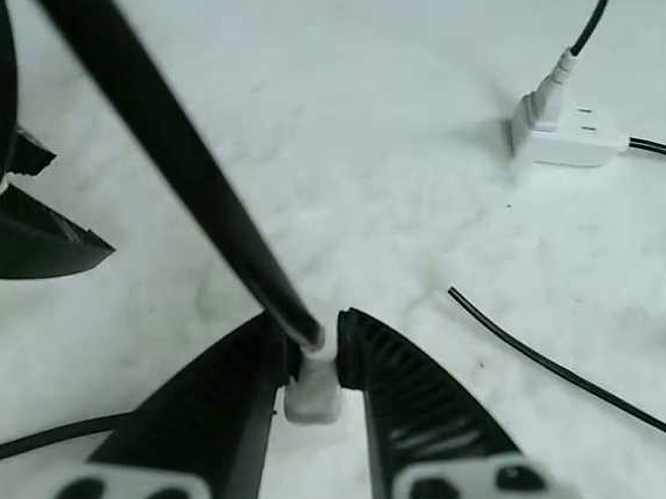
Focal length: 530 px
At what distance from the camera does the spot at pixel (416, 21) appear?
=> 31.3 centimeters
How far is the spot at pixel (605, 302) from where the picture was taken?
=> 23.2 centimeters
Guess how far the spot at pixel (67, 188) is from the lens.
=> 24.8 centimeters
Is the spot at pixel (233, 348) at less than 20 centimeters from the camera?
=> Yep
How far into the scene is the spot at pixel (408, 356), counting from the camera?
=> 11.2 centimeters
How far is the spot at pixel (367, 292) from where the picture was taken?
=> 22.9 centimeters
